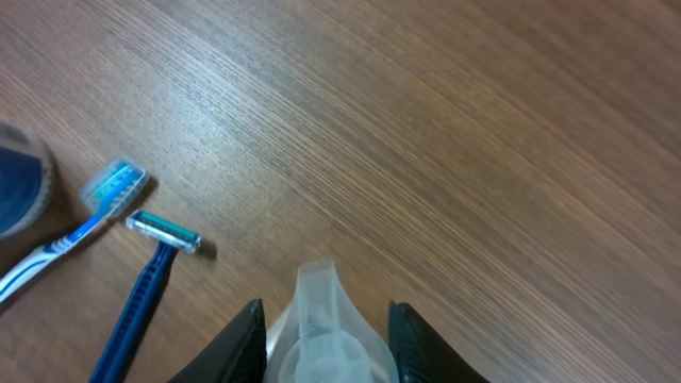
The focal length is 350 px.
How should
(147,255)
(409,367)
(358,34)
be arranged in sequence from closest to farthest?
(409,367)
(147,255)
(358,34)

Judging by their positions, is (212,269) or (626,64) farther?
(626,64)

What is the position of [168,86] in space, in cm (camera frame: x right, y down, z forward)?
(-11.3, -7.0, 23.1)

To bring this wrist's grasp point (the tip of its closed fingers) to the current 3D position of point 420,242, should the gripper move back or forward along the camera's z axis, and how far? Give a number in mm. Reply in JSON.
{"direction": "forward", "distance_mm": 127}

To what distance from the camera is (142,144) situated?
8.81 inches

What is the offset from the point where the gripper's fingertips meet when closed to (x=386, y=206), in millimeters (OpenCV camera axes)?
(32, -24, 129)

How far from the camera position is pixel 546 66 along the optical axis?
24.4cm

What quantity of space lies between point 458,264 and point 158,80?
232 mm

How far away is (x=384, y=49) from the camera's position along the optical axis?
24.1 centimetres

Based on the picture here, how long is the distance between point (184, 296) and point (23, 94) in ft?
0.564

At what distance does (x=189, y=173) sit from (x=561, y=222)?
24.5 cm

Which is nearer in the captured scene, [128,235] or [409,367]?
[409,367]

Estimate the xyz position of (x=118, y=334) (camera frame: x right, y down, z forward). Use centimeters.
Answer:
(-12.7, 8.4, 19.8)

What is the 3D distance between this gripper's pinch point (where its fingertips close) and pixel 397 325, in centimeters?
1.7

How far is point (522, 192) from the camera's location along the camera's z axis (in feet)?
0.752

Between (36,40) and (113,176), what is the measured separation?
121 millimetres

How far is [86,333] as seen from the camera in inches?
8.08

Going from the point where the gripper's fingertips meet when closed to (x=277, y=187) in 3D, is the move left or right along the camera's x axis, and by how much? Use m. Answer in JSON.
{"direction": "left", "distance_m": 0.039}

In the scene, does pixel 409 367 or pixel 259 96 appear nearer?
pixel 409 367

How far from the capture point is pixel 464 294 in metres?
0.217

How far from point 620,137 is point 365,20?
0.196m

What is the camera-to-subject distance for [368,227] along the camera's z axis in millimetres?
222

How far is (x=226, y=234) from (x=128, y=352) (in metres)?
0.089

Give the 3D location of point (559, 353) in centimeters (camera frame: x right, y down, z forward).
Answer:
(13.9, 10.2, 21.4)

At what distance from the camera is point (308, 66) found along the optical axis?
0.237 meters

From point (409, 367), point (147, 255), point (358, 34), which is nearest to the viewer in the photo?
point (409, 367)

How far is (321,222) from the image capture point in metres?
0.221
